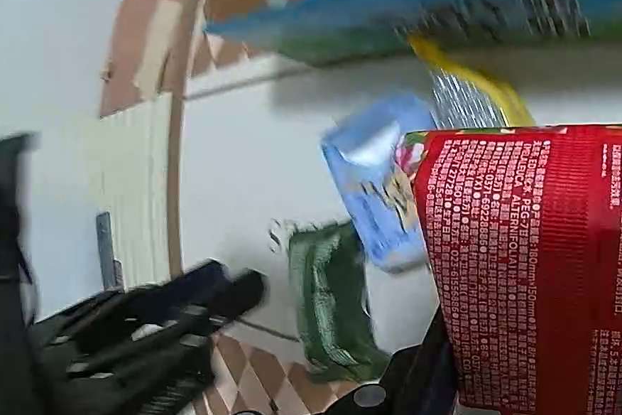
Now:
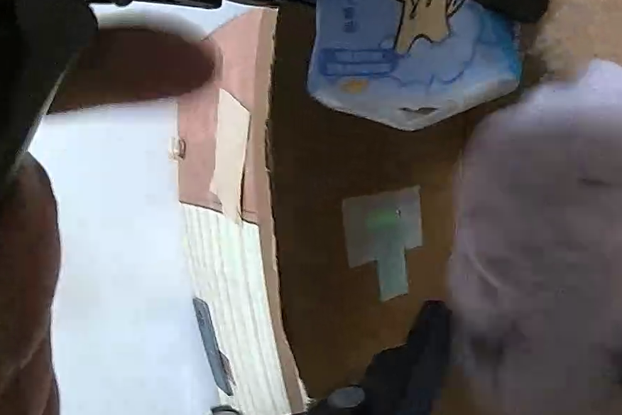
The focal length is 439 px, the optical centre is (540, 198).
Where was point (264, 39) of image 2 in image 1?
out of view
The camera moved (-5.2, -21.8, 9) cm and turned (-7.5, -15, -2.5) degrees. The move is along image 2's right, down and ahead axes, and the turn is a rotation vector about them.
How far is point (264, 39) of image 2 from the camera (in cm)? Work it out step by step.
In image 1: out of view, so can't triangulate
Estimated depth ≈ 29.6 cm
